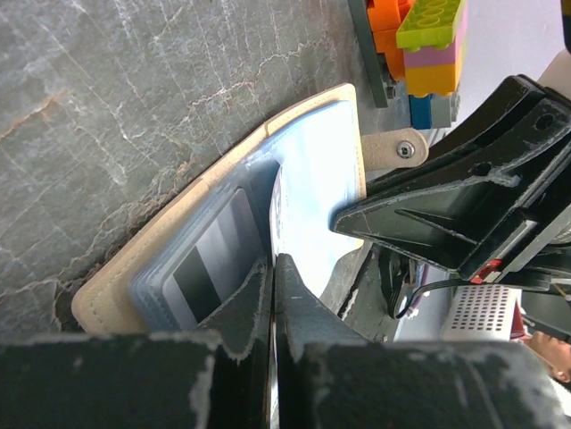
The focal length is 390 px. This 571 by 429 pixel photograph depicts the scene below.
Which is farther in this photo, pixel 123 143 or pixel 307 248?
pixel 307 248

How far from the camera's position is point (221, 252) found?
136mm

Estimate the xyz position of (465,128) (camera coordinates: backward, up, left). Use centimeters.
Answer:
(-21.3, 4.7, -9.9)

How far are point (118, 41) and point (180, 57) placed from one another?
0.023 meters

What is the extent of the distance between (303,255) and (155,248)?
88mm

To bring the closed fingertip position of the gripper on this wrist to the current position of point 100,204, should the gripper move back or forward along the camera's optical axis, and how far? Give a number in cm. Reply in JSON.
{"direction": "back", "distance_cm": 5.0}

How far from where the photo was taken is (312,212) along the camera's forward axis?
0.190 meters

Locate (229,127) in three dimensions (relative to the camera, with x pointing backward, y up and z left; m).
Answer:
(-0.145, 0.033, 0.021)

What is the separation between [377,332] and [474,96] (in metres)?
0.430

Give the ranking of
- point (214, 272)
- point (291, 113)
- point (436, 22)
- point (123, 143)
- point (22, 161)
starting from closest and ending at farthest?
point (22, 161) < point (123, 143) < point (214, 272) < point (291, 113) < point (436, 22)

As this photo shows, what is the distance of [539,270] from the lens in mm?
316

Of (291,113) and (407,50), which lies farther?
(407,50)

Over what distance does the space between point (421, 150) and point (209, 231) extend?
0.135m

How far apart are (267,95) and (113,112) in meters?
0.079

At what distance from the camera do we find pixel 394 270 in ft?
1.113

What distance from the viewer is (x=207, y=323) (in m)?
0.084

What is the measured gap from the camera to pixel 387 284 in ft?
1.098

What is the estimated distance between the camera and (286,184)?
169 mm

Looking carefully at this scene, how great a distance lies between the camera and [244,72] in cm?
15.0

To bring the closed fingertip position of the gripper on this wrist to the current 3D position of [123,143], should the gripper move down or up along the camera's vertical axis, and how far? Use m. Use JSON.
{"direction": "up", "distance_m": 0.038}

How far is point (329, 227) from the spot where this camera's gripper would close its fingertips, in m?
0.063

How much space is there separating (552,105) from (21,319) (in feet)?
0.715

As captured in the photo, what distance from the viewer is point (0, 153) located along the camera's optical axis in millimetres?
78

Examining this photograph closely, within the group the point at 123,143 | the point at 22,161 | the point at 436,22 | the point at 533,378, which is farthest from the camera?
the point at 436,22

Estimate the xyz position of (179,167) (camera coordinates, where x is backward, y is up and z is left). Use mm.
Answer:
(-123, 15, 34)

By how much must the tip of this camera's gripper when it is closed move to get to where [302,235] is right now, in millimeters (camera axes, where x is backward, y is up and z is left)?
(-37, 9, -13)

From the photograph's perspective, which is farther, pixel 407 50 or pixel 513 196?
pixel 407 50
